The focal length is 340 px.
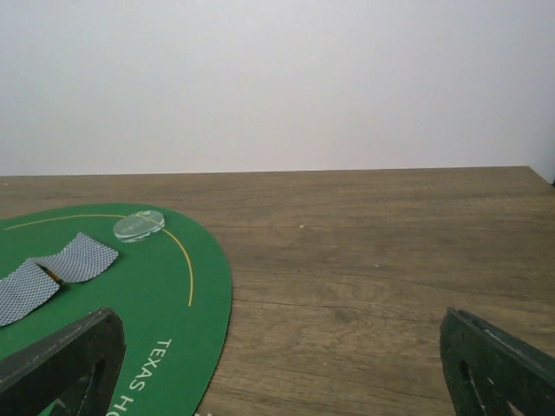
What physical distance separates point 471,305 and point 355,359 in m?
0.11

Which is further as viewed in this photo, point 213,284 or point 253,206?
point 253,206

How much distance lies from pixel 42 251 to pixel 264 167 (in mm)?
324

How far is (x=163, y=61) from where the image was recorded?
1.645 ft

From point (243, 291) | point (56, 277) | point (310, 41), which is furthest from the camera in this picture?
point (310, 41)

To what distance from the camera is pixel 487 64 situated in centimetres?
42.2

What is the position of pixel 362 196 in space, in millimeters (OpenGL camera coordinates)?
(113, 15, -444)

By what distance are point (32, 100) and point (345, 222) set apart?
57.3 centimetres

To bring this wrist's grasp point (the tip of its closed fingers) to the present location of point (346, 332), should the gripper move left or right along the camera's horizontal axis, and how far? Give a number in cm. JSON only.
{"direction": "right", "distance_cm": 5.2}

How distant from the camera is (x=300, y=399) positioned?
0.21 meters

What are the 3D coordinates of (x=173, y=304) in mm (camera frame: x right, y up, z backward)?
(-90, -86, -299)

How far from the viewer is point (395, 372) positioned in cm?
22.3

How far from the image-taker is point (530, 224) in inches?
13.77

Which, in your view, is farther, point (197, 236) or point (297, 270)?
point (197, 236)

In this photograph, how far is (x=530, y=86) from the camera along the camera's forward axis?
0.42m

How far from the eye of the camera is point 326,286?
0.988 ft

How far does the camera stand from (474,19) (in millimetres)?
402

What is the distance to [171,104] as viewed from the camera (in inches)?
20.97

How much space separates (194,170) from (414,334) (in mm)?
443

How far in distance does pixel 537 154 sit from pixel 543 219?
0.514 feet

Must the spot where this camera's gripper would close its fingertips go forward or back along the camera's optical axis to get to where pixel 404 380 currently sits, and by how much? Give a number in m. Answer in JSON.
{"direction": "forward", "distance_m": 0.122}

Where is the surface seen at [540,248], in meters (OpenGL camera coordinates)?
(0.250, -0.038, -0.316)

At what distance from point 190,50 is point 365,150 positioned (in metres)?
0.29

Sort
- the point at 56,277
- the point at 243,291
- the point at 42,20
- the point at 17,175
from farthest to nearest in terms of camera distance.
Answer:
the point at 17,175
the point at 42,20
the point at 56,277
the point at 243,291

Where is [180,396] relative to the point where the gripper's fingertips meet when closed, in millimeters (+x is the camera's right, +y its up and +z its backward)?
(-64, -90, -126)

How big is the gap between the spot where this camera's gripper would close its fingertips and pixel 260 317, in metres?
0.19

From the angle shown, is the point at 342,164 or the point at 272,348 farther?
the point at 342,164
